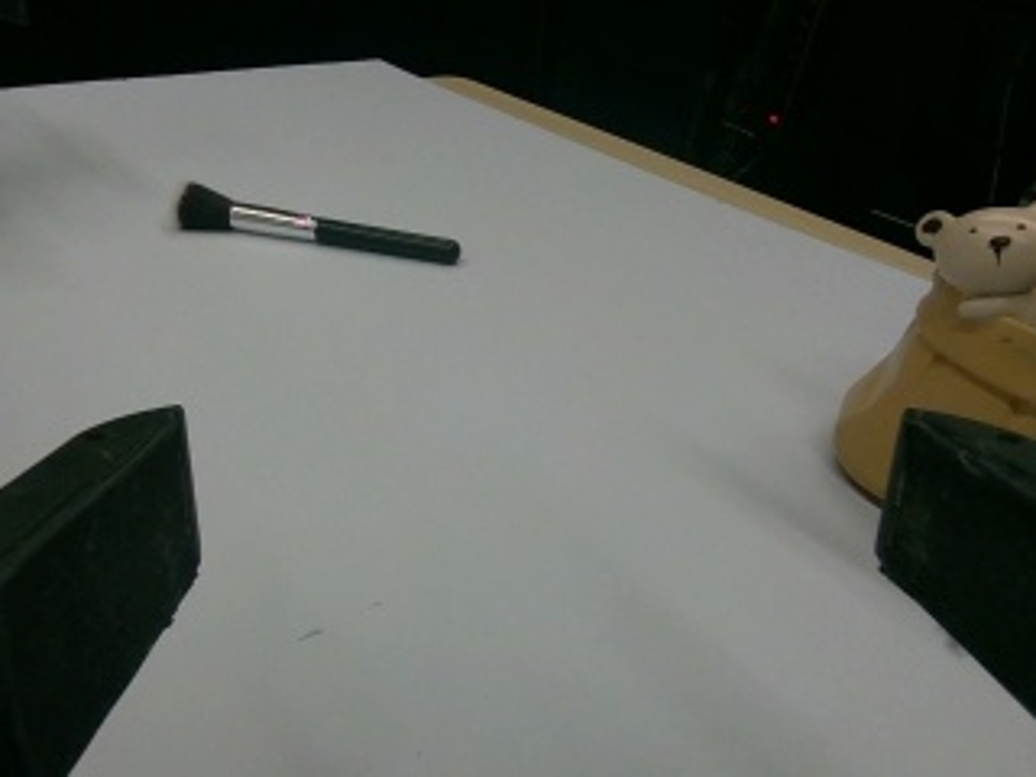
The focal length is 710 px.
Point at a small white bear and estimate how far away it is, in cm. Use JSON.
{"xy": [998, 244], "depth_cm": 18.6}
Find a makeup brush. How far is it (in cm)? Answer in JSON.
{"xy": [205, 212], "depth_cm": 35.6}
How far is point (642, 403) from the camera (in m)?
0.277
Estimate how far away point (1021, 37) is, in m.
1.395
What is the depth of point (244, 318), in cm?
30.1
